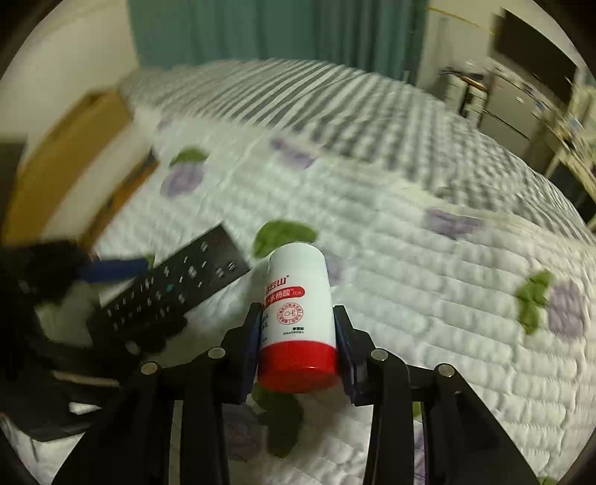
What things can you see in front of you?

I can see a white and red bottle, a black remote-like object with small buttons, a brown and white box-like object, a quilted floral cover, striped fabric, and a greenish curtain.

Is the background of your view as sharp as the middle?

No, the background is blurrier.

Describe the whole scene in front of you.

My black gripper jaws are on either side of a white bottle with a red end, above a white quilted cover with purple flowers and green leaves. A black remote-like object and a brown and white box-like object are to the left. Striped fabric lies farther back, with a greenish curtain and a dark screen in the background.

Work out how far pixel (294,246) is from the camera's viewpoint. Give it in inches.

about 5.2 inches

